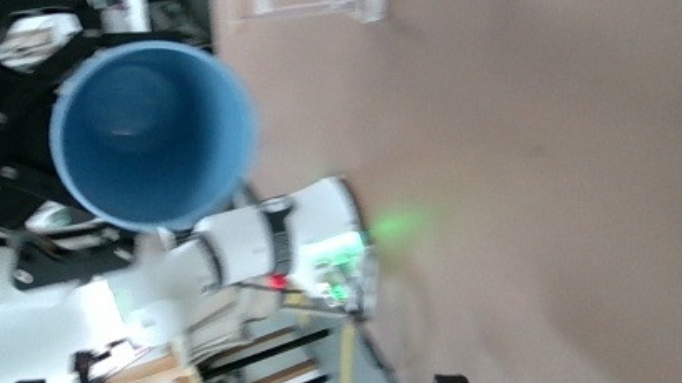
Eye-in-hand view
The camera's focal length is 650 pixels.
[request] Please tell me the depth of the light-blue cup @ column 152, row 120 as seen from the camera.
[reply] 258 millimeters
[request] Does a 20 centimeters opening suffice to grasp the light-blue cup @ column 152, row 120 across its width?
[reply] yes
